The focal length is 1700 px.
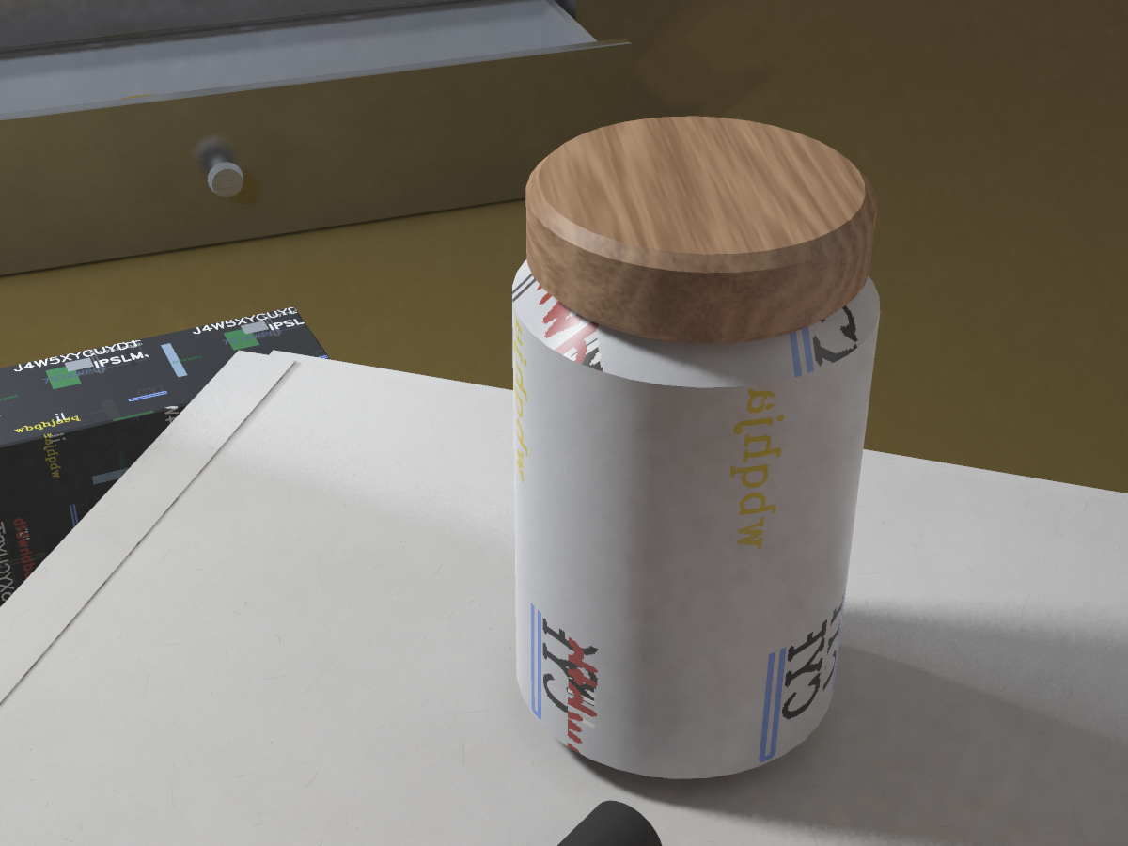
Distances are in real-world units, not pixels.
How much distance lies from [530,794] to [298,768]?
0.042m

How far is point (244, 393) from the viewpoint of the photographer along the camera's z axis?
0.413 meters

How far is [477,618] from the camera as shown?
0.342 meters

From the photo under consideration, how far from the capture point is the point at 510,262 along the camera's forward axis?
4.477 feet

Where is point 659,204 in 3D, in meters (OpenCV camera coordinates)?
(0.015, -0.033, 0.259)

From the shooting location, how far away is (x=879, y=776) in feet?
1.001

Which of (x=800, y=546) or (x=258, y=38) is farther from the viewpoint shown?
(x=258, y=38)

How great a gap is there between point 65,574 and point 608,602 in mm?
133

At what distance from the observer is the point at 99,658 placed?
1.086 ft

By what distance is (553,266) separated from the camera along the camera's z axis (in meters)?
0.259

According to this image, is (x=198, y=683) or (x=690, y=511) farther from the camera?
(x=198, y=683)

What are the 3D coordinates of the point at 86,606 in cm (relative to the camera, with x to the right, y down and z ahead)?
(-9.7, 3.7, 34.4)

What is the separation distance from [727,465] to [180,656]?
129 millimetres

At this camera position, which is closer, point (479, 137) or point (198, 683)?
point (198, 683)

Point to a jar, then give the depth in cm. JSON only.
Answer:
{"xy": [688, 438], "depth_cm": 25.8}

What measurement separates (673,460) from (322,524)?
0.130 m

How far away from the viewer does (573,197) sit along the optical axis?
261mm

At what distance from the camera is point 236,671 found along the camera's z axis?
32.8 centimetres
